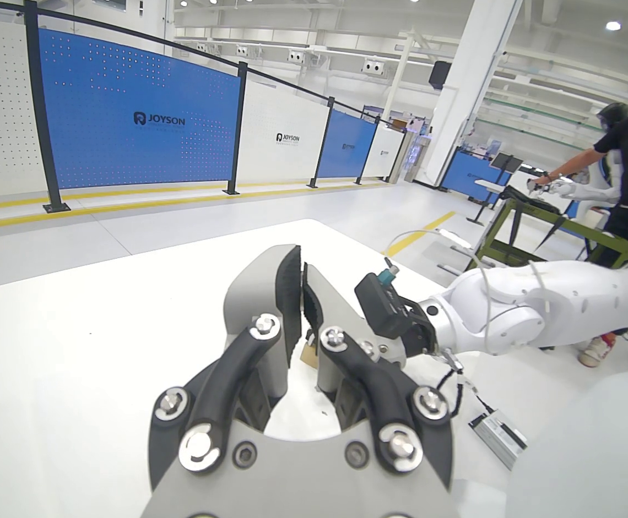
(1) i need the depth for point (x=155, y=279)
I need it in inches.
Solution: 17.9
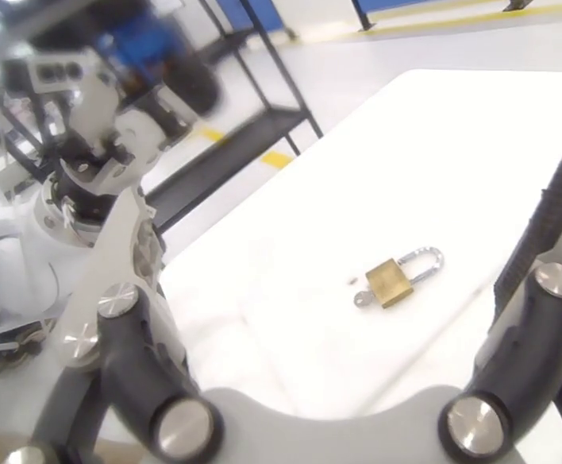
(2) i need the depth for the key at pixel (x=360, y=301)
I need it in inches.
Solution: 14.9
